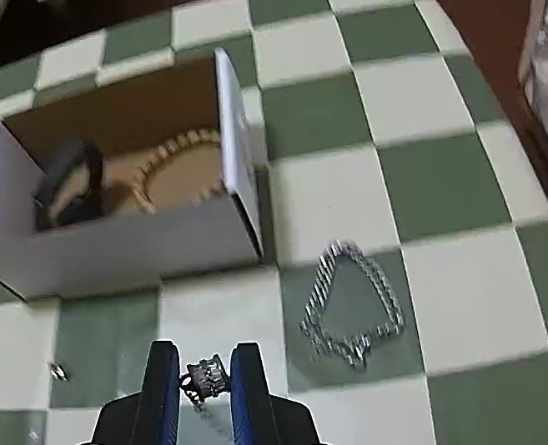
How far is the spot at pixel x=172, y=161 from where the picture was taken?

0.359 m.

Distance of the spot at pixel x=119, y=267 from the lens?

0.296 m.

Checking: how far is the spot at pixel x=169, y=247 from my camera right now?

0.283 m.

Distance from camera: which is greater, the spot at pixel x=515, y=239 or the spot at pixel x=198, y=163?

The spot at pixel x=198, y=163.

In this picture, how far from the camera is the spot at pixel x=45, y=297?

0.319 m.

